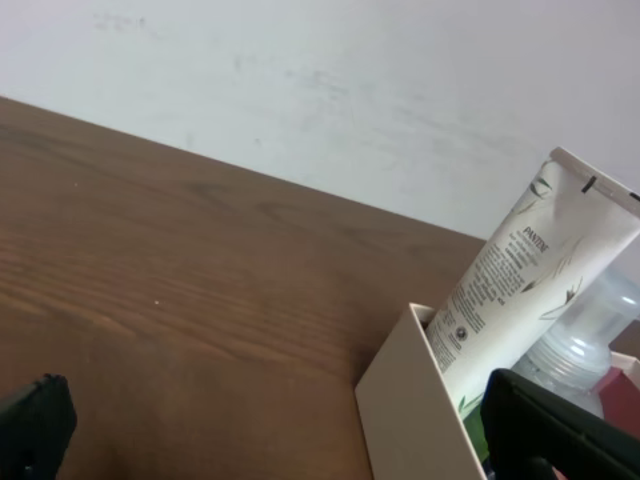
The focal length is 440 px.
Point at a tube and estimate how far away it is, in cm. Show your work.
Position in the image: (576, 219)
Endpoints: (436, 360), (609, 178)
Size in pixels = √((609 − 436)² + (360 − 178)²) = 251 px
Physical size ≈ 12.7 cm
Depth = focal length × physical size / size in pixels = 440 × 12.7 / 251 = 22.3 cm
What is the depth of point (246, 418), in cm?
28.6
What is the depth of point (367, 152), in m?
0.61
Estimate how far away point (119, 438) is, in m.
0.25
